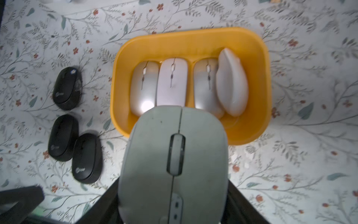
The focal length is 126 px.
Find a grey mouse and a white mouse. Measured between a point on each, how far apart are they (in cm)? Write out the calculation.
Grey mouse: pixel (174, 155), depth ≈ 6.9 cm
White mouse: pixel (172, 81), depth ≈ 24.1 cm
Offset in the image plane ≈ 7.4 cm
Depth offset = 24.1 − 6.9 = 17.2 cm
Straight-line distance = √(offset in the image plane² + depth offset²) = √(7.4² + 17.2²) = 18.7 cm
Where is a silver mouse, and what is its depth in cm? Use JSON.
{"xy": [144, 87], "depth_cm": 24.9}
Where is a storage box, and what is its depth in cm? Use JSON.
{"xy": [193, 35], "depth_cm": 20.3}
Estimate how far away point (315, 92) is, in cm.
22.2
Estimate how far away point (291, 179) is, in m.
0.215
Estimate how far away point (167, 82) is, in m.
0.243
